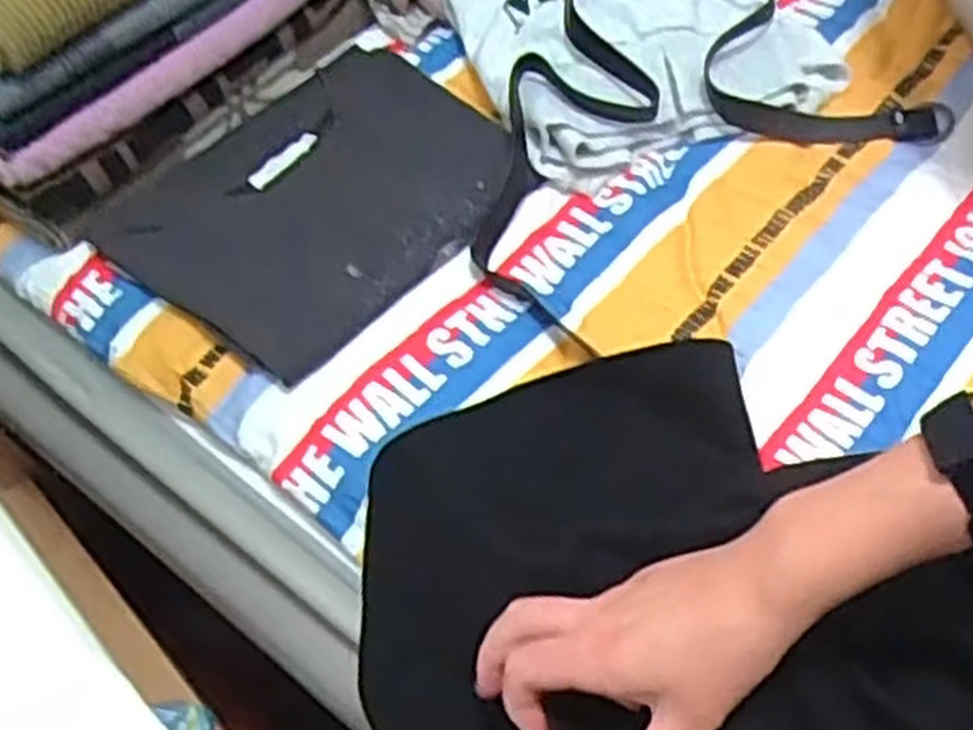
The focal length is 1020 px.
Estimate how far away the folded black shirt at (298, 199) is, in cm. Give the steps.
Edges: (182, 312), (448, 91)
Physical span ≈ 26.0 cm
Apparent span = √((448 − 182)² + (312 − 91)²) = 346 px
Depth = focal length × physical span ÷ apparent span = 1020 × 26.0 ÷ 346 = 76.6 cm
